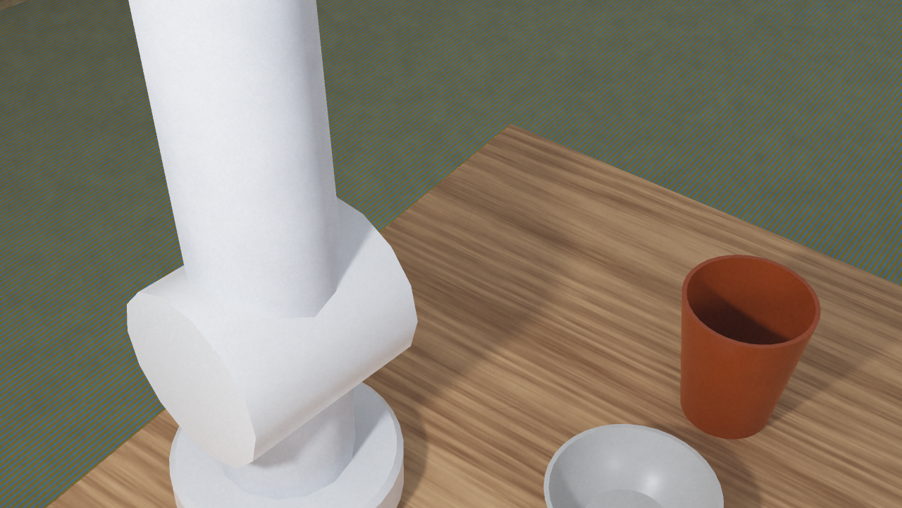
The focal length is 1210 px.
Input: From the camera, how far is the surface at (335, 259)? [cm] Reply in plain English.
Output: The z-distance from the camera to the surface at (335, 259) is 62.1 centimetres.
Input: please estimate depth for the surface at (227, 297)
[cm] Reply in plain English.
Output: The camera is separated from the surface at (227, 297) by 60.1 centimetres.
Input: Estimate how far from the lens the cup at (748, 312) is. [cm] Reply in plain English.
Output: The image puts the cup at (748, 312) at a depth of 79.5 centimetres.
Input: How much more distant from the viewpoint is the surface at (755, 34) than the surface at (165, 207)? [cm] Reply in plain English.
Output: Relative to the surface at (165, 207), the surface at (755, 34) is further back by 54.5 centimetres.
Input: What's farther from the viewpoint: the surface at (169, 303) or the surface at (780, 359)? Reply in plain English.
Output: Between the surface at (169, 303) and the surface at (780, 359), the object deeper in the scene is the surface at (780, 359).
Input: How far apart, point to point, are the surface at (1, 26) and the cup at (748, 312)? [cm] Reply in plain English.
Output: Straight-line distance, the surface at (1, 26) to the cup at (748, 312): 253.4 centimetres.
Input: I'd like the distance from the camera to the surface at (1, 26). [cm] Reply in plain English.
Output: The distance between the lens and the surface at (1, 26) is 290.4 centimetres.
Input: how far away is the surface at (165, 207) from the surface at (335, 259)
[cm] Reply in plain English.
Output: The vector from the surface at (335, 259) to the surface at (165, 207) has a length of 184.3 centimetres.
